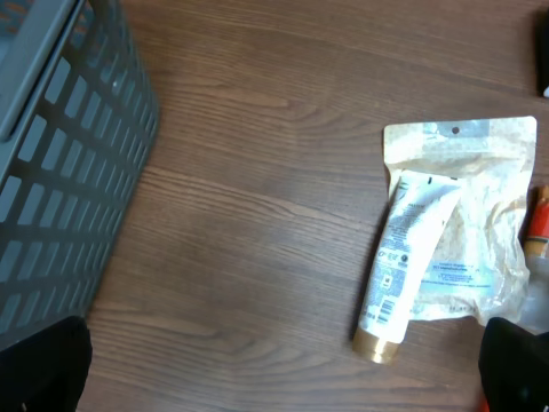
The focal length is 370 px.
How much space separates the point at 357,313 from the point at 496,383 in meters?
0.356

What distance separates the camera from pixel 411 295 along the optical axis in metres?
0.381

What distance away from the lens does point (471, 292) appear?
0.405 metres

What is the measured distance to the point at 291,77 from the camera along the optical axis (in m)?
0.467

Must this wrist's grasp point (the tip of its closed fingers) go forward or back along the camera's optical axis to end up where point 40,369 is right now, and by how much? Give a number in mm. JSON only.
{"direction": "back", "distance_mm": 19}

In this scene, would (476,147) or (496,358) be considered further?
(476,147)

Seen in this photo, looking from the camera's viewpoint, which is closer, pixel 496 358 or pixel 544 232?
pixel 496 358

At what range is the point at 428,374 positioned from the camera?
41.5 cm

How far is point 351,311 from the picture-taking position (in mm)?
426

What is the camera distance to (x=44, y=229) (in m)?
0.260

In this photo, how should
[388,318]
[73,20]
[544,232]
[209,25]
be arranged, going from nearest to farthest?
1. [73,20]
2. [388,318]
3. [544,232]
4. [209,25]

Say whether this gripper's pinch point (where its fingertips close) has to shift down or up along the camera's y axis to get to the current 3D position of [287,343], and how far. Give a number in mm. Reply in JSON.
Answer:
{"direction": "down", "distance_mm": 123}

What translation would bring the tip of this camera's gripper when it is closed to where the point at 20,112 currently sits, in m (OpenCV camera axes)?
(-0.128, -0.081, 0.091)

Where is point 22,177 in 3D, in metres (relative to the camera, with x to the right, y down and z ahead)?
(-0.146, -0.016, 0.217)

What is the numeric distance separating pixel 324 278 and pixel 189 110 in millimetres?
261

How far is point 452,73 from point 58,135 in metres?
0.449

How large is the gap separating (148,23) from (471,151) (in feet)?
1.434

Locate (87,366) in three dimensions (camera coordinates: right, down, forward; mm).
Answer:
(-48, 41, 96)

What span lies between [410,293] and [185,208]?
26.8 cm

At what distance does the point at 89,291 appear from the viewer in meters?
0.395

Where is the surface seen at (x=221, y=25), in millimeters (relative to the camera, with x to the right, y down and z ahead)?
(-68, -231, 477)

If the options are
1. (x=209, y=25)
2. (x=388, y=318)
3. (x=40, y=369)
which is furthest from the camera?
(x=209, y=25)

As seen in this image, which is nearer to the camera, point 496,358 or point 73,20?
point 496,358

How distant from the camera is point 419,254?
0.388 metres

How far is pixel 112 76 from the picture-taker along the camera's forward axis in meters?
0.285

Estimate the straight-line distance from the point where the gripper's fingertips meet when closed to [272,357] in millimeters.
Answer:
352

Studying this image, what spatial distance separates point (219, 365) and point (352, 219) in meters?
0.228
